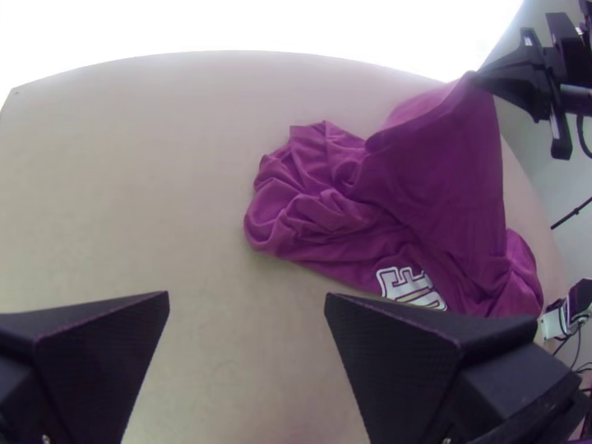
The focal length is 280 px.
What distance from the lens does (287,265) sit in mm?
282

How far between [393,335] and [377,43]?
71.1 centimetres

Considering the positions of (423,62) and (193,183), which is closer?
(193,183)

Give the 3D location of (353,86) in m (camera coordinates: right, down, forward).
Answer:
(0.116, -0.253, 0.488)

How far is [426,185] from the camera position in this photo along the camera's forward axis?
293 mm

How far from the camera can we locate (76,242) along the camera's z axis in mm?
221

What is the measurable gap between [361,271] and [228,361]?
6.59 inches

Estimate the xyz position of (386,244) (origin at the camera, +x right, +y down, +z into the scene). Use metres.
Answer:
(0.108, 0.026, 0.326)

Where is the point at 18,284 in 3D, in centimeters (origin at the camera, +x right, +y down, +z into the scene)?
(-27.5, 6.4, 17.7)

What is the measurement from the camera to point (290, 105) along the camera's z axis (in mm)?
402

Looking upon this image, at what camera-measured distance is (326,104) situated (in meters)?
0.432

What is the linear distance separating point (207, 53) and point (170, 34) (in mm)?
92

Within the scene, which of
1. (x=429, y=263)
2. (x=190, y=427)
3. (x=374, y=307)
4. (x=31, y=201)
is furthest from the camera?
(x=429, y=263)

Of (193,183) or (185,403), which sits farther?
(193,183)

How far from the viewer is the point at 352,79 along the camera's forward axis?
1.649 feet

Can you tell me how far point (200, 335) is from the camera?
225 mm

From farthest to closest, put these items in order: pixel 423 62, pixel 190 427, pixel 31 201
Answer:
1. pixel 423 62
2. pixel 31 201
3. pixel 190 427

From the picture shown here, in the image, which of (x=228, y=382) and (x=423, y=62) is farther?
(x=423, y=62)

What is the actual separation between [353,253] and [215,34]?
462mm

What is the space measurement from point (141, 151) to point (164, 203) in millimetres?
81

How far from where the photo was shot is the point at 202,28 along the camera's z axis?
1.378 feet

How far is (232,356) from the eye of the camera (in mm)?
226

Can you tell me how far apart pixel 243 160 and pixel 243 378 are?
0.238 meters
